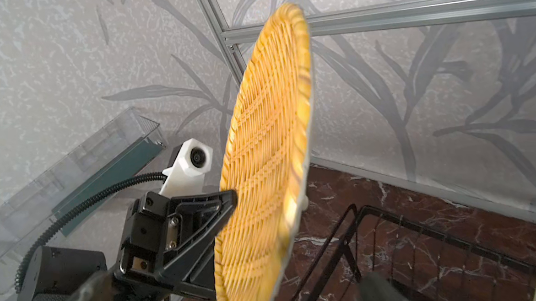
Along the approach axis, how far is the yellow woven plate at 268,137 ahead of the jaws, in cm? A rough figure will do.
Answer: Something like 12 cm.
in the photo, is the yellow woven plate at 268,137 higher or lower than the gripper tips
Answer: The yellow woven plate at 268,137 is higher in the photo.
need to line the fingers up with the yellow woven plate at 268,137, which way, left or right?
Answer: Right for the yellow woven plate at 268,137.
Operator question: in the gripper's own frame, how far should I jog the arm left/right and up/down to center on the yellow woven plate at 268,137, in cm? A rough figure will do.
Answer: Move 2 cm right and 2 cm down.
